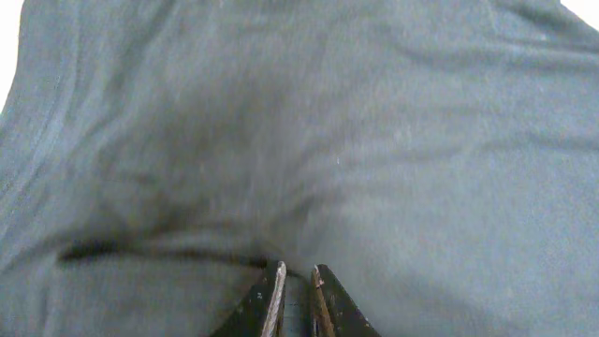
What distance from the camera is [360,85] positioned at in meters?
0.190

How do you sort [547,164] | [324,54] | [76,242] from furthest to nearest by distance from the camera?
[547,164], [324,54], [76,242]

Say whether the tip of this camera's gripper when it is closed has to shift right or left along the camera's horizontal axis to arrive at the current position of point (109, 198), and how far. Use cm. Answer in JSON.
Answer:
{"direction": "left", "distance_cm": 10.0}

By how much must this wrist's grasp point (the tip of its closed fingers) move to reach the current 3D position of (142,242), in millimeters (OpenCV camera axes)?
(-84, 6, 67)

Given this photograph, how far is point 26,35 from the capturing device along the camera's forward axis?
15.5cm

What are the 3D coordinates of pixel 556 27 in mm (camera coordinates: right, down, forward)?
(182, -101, 214)

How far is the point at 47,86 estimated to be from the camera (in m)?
0.158

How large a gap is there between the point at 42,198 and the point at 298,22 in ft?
0.560

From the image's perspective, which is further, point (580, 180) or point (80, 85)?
point (580, 180)

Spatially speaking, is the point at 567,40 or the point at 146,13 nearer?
the point at 146,13

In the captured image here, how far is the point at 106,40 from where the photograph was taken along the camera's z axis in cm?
16.4

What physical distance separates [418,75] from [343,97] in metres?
0.053

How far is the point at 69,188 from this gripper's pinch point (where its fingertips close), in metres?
0.137

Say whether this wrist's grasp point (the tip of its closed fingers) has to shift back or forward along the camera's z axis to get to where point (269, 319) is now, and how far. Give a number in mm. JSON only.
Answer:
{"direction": "back", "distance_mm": 31}

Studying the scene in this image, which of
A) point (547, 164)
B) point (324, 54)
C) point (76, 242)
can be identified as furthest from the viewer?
point (547, 164)

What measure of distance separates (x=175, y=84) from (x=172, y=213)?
72mm

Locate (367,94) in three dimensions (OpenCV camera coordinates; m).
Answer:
(0.042, -0.047, 0.190)

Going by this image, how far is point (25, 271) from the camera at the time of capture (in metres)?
0.151

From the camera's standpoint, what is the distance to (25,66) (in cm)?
15.5

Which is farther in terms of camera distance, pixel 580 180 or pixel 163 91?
pixel 580 180

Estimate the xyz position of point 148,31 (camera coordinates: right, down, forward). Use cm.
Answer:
(-8.5, -7.7, 16.8)

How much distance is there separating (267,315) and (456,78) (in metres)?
0.199

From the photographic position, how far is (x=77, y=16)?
0.533ft

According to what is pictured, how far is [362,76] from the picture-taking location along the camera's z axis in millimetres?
190

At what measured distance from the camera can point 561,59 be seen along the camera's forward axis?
0.215 meters

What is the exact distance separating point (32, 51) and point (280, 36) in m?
0.131

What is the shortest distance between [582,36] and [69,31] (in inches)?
13.07
